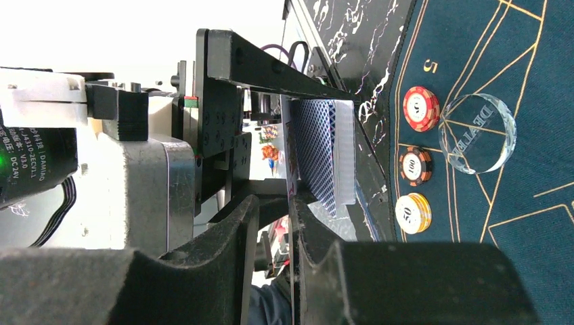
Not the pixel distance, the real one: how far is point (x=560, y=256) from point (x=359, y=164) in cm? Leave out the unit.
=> 27.3
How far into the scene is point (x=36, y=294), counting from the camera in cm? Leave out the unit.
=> 3.0
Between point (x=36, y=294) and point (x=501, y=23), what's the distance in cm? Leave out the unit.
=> 27.7
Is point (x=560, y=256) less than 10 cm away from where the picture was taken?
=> no
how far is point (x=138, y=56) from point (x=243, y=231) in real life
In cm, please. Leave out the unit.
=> 79.2
